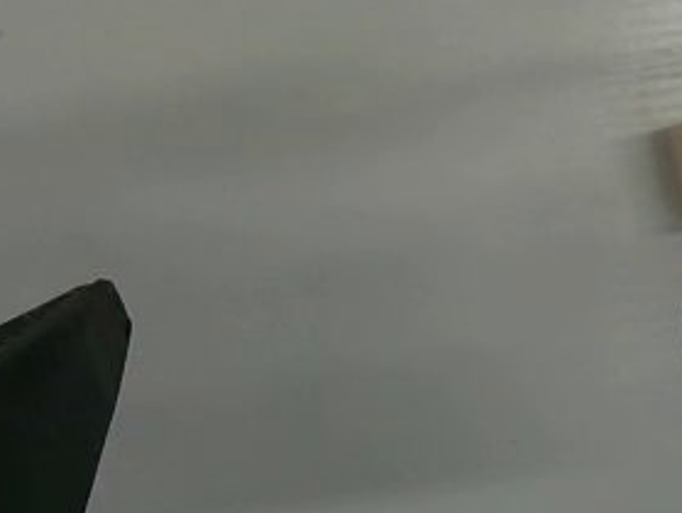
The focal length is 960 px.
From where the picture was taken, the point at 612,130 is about 10 inches away.
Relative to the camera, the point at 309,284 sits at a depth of 11 inches.
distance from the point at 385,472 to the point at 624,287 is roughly 4 inches
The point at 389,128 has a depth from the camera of 11 inches.
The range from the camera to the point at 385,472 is 11 inches.
